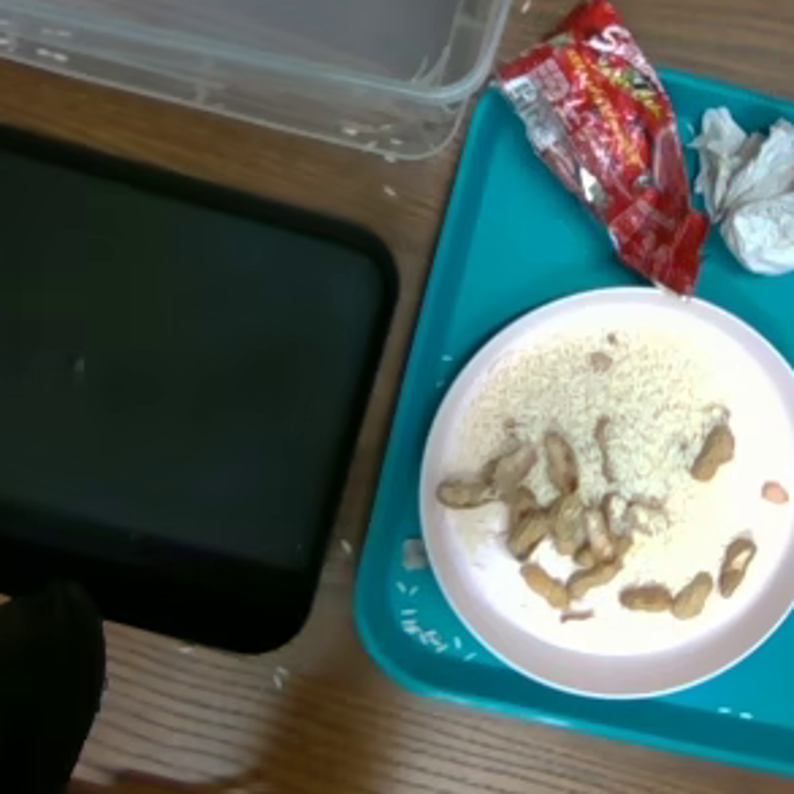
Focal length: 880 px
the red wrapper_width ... 2.2 inches
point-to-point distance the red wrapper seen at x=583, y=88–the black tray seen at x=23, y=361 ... 11.0 inches
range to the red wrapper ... 15.1 inches
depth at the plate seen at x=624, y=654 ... 16.0 inches
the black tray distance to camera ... 15.5 inches
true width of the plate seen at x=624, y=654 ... 7.3 inches
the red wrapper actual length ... 4.8 inches
